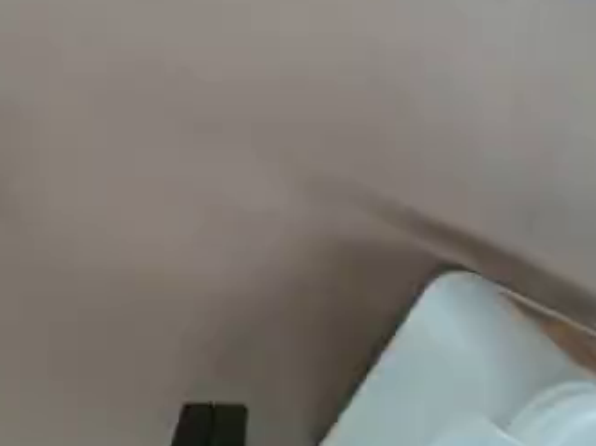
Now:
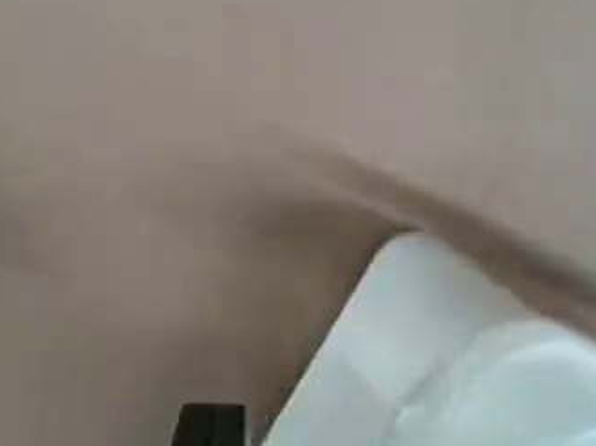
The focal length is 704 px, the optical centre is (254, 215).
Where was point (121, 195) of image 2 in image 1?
[200, 236]
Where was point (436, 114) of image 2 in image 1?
[488, 163]
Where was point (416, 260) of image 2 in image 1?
[468, 301]
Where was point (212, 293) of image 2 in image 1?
[277, 320]
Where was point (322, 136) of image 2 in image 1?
[384, 183]
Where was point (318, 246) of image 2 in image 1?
[375, 279]
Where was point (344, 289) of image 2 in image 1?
[395, 316]
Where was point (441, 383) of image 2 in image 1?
[508, 437]
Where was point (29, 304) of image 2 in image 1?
[112, 331]
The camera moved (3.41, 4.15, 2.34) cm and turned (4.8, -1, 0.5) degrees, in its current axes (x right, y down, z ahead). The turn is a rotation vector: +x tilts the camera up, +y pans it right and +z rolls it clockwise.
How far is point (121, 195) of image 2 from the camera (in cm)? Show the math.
In image 1: (200, 236)
Lens distortion: small
Corrected for the turn = (200, 236) rotated by (-4.8, 1, -0.5) degrees = (213, 296)
Disparity in y = 296 - 195 = 101 px
Pixels from centre = 296 - 215 = 81 px
Depth = (focal length * move down - pixels from centre * move ahead) / disparity = (704 * 4.15 - 81 * 2.34) / 101 = (2921.6 - 189.54) / 101 = 2732.06 / 101 = 27.1 cm
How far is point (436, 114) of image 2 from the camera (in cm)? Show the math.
In image 1: (488, 163)
Lens distortion: small
Corrected for the turn = (488, 163) rotated by (-4.8, 1, -0.5) degrees = (501, 220)
Disparity in y = 220 - 114 = 106 px
Pixels from centre = 220 - 215 = 5 px
Depth = (focal length * move down - pixels from centre * move ahead) / disparity = (704 * 4.15 - 5 * 2.34) / 106 = (2921.6 - 11.7) / 106 = 2909.9 / 106 = 27.5 cm
